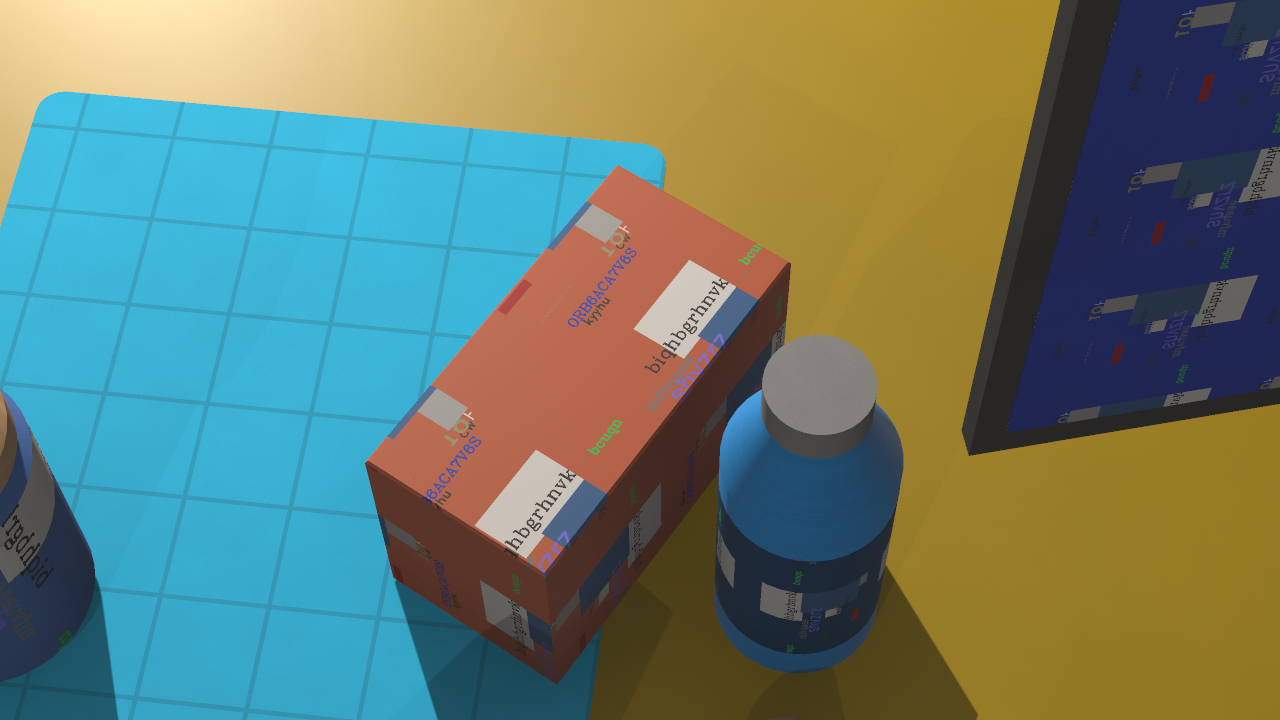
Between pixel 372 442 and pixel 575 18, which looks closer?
pixel 372 442

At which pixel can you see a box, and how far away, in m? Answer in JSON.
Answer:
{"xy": [579, 421], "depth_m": 0.657}

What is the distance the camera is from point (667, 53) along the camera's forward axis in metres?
0.822

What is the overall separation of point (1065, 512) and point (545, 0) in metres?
0.268

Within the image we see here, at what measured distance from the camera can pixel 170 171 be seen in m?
0.798

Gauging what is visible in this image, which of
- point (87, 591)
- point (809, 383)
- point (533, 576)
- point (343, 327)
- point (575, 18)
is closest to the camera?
point (809, 383)

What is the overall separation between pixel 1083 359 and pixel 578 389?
0.152 meters

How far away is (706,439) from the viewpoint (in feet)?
2.308

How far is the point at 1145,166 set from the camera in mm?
512

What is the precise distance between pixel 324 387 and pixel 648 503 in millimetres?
131

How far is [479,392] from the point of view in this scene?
662 millimetres

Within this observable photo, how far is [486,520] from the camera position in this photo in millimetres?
641

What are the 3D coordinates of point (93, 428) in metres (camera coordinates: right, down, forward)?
(-0.178, 0.022, 0.748)

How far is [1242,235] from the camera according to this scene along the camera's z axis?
1.791ft

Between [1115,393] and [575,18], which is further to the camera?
[575,18]

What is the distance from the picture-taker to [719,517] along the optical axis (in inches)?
25.82

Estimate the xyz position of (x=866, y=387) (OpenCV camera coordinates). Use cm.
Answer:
(5.9, 0.7, 59.9)

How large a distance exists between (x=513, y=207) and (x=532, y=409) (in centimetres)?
14.7
